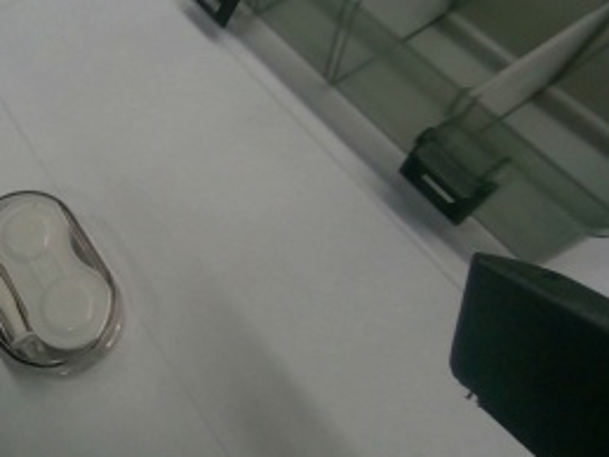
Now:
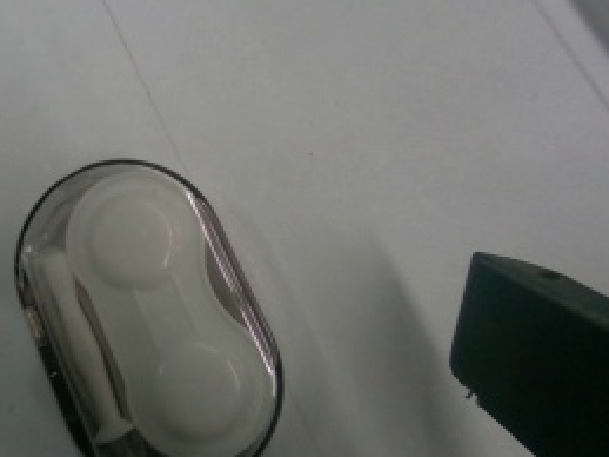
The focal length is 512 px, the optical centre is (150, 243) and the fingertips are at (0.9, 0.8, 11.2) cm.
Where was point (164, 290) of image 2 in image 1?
[46, 258]
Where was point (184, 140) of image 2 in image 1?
[63, 183]
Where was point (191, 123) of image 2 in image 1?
[67, 174]
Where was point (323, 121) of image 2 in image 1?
[144, 160]
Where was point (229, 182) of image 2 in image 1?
[91, 203]
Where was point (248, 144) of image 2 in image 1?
[100, 180]
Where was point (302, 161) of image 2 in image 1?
[133, 184]
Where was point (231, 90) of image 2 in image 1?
[88, 152]
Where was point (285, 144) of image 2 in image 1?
[122, 176]
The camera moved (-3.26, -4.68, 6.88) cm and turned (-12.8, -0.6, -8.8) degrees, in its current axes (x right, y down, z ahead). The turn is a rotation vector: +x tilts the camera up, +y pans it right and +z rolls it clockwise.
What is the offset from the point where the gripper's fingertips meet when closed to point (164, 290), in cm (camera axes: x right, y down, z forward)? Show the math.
In image 1: (46, 258)
Lens distortion: small
Without the rotation = (46, 258) rotated by (12.8, 0.6, 8.8) degrees = (57, 127)
Shift in y = 127 − 290 = -163 px
Pixels from centre = 127 − 243 = -116 px
Depth = (focal length × move down − pixels from centre × move ahead) ÷ shift = (512 × (-4.68) − (-116) × 6.88) ÷ (-163) = (-2396.16 − (-798.08)) ÷ (-163) = -1598.08 ÷ (-163) = 9.8 cm
Right of the camera = (x − centre x) × depth ÷ focal length = (164 − 150) × 9.8 ÷ 512 = 0.3 cm
Down from the camera = (y − centre y) × depth ÷ focal length = (290 − 243) × 9.8 ÷ 512 = 0.9 cm
From the fingertips = (right, down, depth) − fingertips = (0.3, 0.9, 9.8) − (0.9, 0.8, 11.2) = (-0.6, 0.1, -1.4) cm
Between the fingers? yes
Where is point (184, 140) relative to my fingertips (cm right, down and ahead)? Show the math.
In image 1: (63, 183)
Lens distortion: small
Without the rotation = (63, 183) rotated by (12.8, 0.6, 8.8) degrees = (84, 49)
Shift in x = 84 − 184 = -100 px
Pixels from centre = 84 − 150 = -66 px
Depth = (focal length × move right − pixels from centre × move ahead) ÷ shift = (512 × (-3.26) − (-66) × 6.88) ÷ (-100) = (-1669.12 − (-454.08)) ÷ (-100) = -1215.04 ÷ (-100) = 12.2 cm
Right of the camera = (x − centre x) × depth ÷ focal length = (184 − 150) × 12.2 ÷ 512 = 0.8 cm
Down from the camera = (y − centre y) × depth ÷ focal length = (140 − 243) × 12.2 ÷ 512 = -2.5 cm
From the fingertips = (right, down, depth) − fingertips = (0.8, -2.5, 12.2) − (0.9, 0.8, 11.2) = (-0.1, -3.3, 1.0) cm
Between the fingers? no
